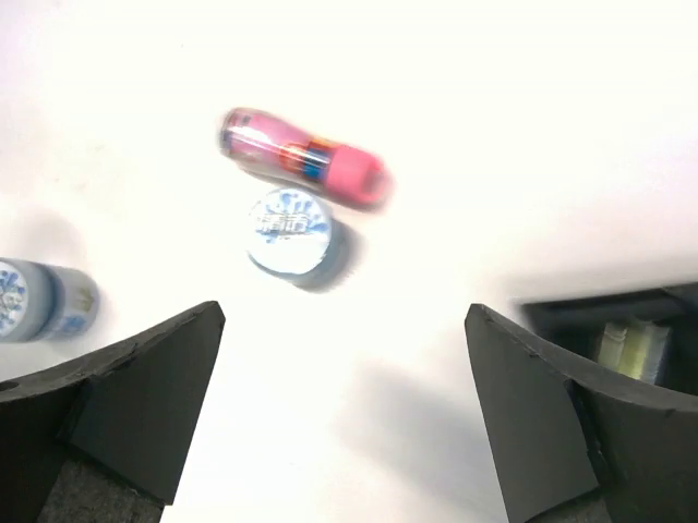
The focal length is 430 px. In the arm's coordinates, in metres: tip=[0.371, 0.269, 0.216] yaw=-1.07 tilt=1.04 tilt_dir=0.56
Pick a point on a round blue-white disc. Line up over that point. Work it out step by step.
Round blue-white disc: at (289, 220)
Where the gripper would land: (380, 322)
Offset right in the picture ≈ -0.057 m
Offset up in the picture ≈ 0.067 m
Picture right, in the arm's axes = (cos(yaw), sin(yaw)) = (cos(-1.07), sin(-1.07)) = (0.480, -0.877)
Picture up, in the arm's axes = (-sin(yaw), cos(yaw)) = (0.877, 0.480)
Move = offset right × picture right + offset up × picture up = -0.057 × (0.480, -0.877) + 0.067 × (0.877, 0.480) = (0.031, 0.082) m
Target = tip + move = (0.371, 0.269) + (0.031, 0.082) = (0.402, 0.351) m
Distance to move = √(0.031² + 0.082²) = 0.088 m
Lined up before moving (within 0.02 m)? 0.088 ≥ 0.02, so no
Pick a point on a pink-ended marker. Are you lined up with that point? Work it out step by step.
Pink-ended marker: at (267, 146)
Where the gripper would land: (380, 322)
Offset right in the picture ≈ -0.083 m
Offset up in the picture ≈ 0.133 m
Picture right, in the arm's axes = (cos(yaw), sin(yaw)) = (cos(-1.07), sin(-1.07)) = (0.480, -0.877)
Picture up, in the arm's axes = (-sin(yaw), cos(yaw)) = (0.877, 0.480)
Move = offset right × picture right + offset up × picture up = -0.083 × (0.480, -0.877) + 0.133 × (0.877, 0.480) = (0.077, 0.137) m
Target = tip + move = (0.371, 0.269) + (0.077, 0.137) = (0.448, 0.406) m
Distance to move = √(0.077² + 0.137²) = 0.157 m
Lined up (within 0.02 m)? 0.157 ≥ 0.02, so no
